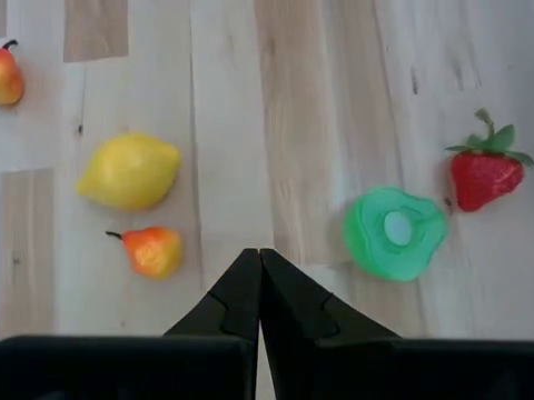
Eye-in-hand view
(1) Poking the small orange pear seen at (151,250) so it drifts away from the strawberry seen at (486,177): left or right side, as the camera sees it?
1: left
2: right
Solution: 2
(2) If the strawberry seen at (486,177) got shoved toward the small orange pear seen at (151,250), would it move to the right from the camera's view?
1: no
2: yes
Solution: 1
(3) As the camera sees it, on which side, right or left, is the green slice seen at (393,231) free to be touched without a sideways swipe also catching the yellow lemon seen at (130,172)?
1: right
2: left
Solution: 1
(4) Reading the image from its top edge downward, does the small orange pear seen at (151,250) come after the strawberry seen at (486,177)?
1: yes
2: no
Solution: 1
